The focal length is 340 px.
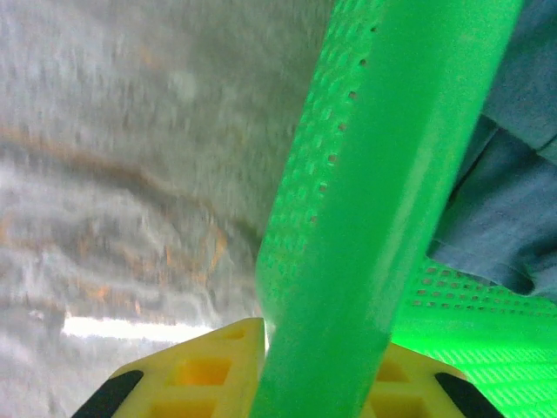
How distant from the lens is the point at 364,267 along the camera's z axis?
45 millimetres

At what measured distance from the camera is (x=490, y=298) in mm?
196

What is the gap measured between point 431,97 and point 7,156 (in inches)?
4.95

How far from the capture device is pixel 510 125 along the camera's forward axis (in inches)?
4.22

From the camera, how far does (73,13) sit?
10.5 cm

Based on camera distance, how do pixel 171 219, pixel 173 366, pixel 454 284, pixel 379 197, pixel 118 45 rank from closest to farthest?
pixel 379 197
pixel 173 366
pixel 118 45
pixel 171 219
pixel 454 284

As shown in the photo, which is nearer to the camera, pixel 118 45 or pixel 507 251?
pixel 118 45

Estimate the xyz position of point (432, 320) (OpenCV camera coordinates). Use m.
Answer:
(0.080, 0.059, 0.181)

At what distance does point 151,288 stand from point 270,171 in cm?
6.8

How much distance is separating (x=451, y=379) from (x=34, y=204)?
131 mm

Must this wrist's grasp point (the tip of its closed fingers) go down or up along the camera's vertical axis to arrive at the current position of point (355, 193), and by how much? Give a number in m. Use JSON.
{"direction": "up", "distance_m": 0.037}

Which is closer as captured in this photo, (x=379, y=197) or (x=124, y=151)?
(x=379, y=197)

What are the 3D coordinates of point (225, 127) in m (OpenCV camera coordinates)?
(-0.022, -0.032, 0.132)

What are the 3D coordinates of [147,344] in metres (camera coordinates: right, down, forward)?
(-0.058, 0.057, 0.144)

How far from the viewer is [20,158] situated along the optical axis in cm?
11.0

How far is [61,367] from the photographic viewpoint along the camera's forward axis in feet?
0.438

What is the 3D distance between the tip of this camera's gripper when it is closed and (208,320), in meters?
0.070

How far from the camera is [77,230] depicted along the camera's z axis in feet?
0.401

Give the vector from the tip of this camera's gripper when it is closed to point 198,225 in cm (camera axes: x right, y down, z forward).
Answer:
(-3.5, -2.8, 4.6)

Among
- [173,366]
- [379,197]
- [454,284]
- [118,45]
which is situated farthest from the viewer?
[454,284]

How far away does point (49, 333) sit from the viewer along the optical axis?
128 mm

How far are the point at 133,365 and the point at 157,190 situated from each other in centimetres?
7.5

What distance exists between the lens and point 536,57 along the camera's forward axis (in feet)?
0.332

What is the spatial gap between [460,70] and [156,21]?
10.7 centimetres

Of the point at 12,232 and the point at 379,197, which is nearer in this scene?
the point at 379,197

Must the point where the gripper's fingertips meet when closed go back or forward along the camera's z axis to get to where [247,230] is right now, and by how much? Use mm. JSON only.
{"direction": "forward", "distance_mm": 55}

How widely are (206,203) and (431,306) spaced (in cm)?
12.8
